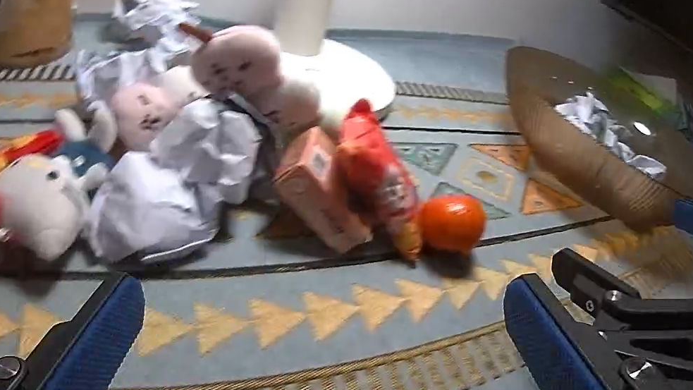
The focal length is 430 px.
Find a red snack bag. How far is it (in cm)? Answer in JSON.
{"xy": [378, 178], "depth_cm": 21.6}
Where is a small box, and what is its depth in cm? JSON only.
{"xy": [307, 180], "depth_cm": 20.7}
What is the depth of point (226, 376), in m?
0.156
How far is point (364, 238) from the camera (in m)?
0.221
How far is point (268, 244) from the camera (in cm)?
22.2
